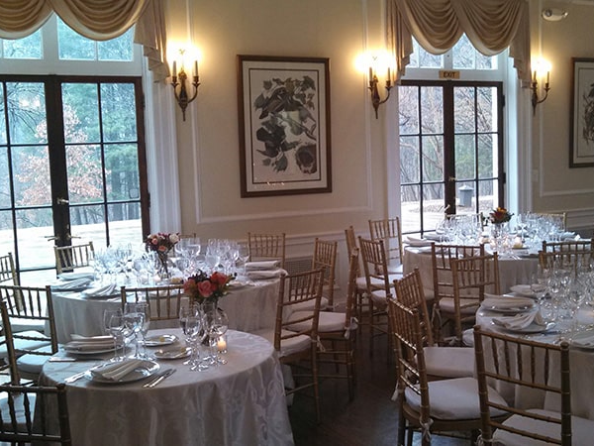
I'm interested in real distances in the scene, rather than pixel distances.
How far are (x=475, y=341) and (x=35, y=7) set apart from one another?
4983mm

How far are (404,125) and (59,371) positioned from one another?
5.77 metres

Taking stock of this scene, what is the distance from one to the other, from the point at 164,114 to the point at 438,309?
10.8ft

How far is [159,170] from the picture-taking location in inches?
271

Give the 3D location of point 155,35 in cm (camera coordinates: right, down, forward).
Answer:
(-136, -181, 665)

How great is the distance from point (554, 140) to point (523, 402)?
6.28 meters

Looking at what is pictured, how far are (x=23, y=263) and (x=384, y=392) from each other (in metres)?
3.72

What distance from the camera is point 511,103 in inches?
345

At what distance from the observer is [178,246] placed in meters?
5.73

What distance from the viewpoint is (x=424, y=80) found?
830cm

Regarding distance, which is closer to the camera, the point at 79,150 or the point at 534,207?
the point at 79,150

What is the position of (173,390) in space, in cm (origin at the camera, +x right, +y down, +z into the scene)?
(-54, 74, 305)

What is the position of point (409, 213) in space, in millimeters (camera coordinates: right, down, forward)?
(1377, -116, 8343)

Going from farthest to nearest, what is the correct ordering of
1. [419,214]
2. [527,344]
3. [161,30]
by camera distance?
[419,214] > [161,30] > [527,344]

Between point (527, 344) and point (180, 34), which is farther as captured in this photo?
point (180, 34)

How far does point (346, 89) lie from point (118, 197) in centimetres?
275

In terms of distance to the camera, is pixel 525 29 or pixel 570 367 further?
pixel 525 29

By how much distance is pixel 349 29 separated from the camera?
7604 millimetres

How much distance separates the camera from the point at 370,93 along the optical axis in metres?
7.74

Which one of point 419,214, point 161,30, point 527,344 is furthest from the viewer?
point 419,214

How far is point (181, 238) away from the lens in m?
6.68

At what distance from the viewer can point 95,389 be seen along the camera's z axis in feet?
10.1

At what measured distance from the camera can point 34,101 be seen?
21.7 ft
